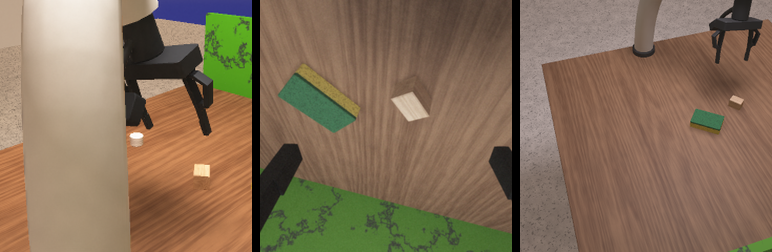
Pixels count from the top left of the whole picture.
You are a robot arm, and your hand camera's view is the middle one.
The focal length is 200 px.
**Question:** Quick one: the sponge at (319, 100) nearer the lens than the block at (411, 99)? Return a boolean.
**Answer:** False

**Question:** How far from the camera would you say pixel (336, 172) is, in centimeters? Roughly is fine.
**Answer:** ~53 centimeters.

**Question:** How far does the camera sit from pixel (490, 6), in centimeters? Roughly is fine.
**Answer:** ~16 centimeters.

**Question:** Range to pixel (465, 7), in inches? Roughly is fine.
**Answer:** ~7 inches.

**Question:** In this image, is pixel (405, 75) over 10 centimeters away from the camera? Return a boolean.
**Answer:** True

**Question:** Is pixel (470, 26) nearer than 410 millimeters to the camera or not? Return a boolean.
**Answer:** True

